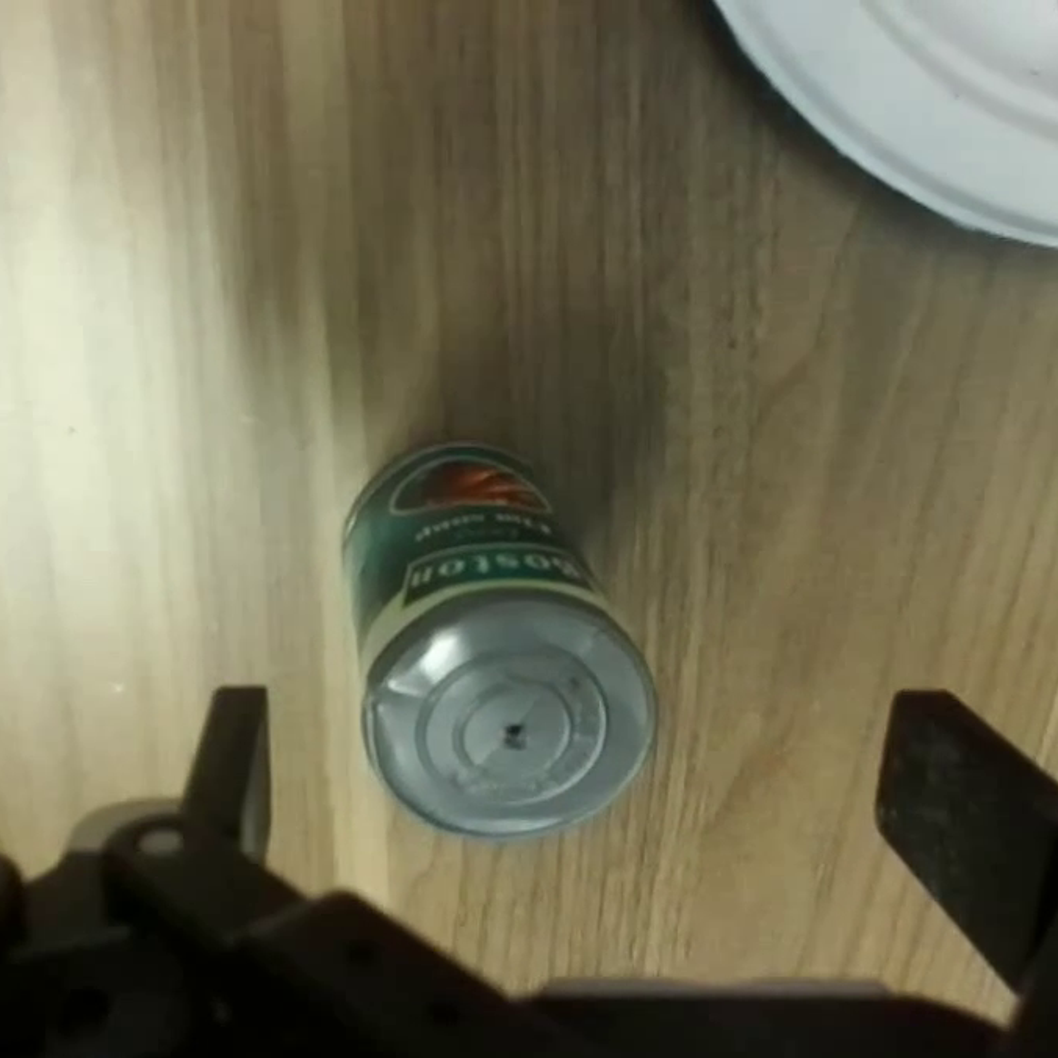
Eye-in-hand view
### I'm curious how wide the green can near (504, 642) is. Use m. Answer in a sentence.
The green can near (504, 642) has a width of 0.041 m.

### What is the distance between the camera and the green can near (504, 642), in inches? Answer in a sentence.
The distance between the lens and the green can near (504, 642) is 6.6 in.

